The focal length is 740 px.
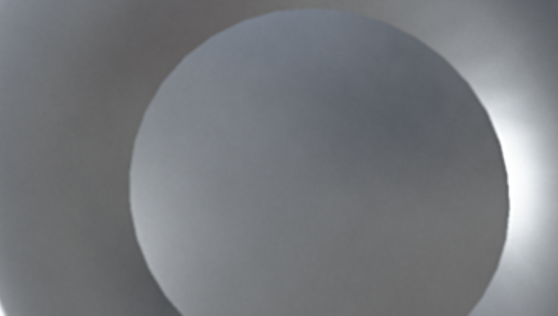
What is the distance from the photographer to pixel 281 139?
22.5cm

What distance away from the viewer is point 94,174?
0.234 metres

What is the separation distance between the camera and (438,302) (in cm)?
22.5

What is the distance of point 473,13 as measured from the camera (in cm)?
20.2

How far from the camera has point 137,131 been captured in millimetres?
232
